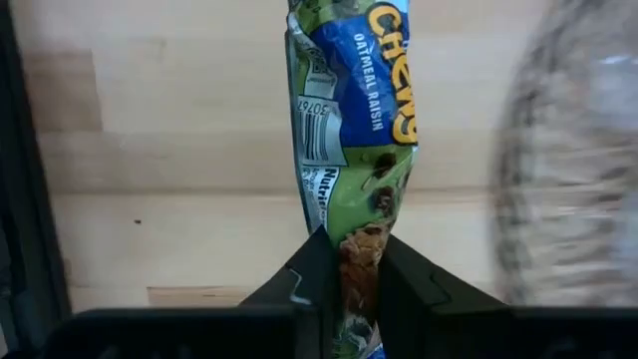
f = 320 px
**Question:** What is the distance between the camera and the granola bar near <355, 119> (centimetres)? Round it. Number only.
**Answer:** 8

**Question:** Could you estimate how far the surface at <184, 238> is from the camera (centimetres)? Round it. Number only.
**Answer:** 17

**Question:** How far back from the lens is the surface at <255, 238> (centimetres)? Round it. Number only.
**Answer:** 17

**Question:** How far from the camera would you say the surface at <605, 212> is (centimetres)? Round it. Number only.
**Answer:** 17

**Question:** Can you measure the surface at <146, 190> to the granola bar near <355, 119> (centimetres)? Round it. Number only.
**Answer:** 14

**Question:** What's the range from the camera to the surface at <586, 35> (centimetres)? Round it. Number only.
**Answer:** 15

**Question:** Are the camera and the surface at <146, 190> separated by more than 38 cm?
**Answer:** No.

